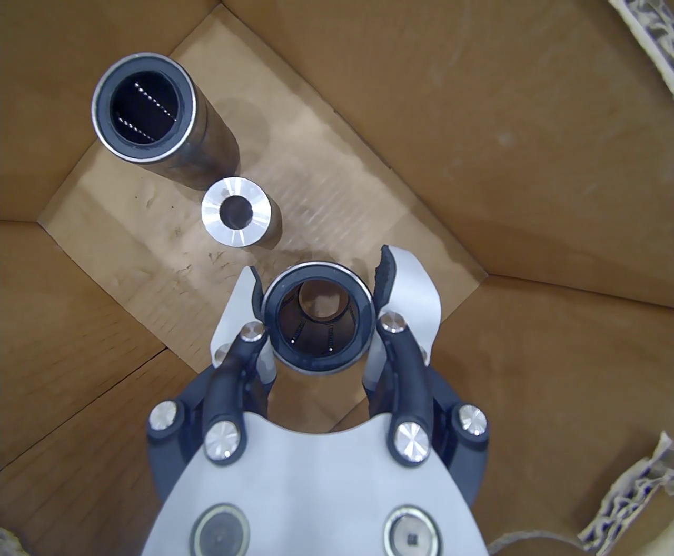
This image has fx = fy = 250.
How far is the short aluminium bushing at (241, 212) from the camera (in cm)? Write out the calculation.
Real size ≈ 3.7 cm
Edges: (241, 247), (242, 177)
Size in pixels = sqrt((242 - 241)^2 + (247 - 177)^2) = 70 px
Depth = focal length * real size / size in pixels = 250 * 3.7 / 70 = 13.2 cm
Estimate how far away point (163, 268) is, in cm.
18.5
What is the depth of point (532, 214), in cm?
10.7
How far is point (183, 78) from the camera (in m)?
0.108
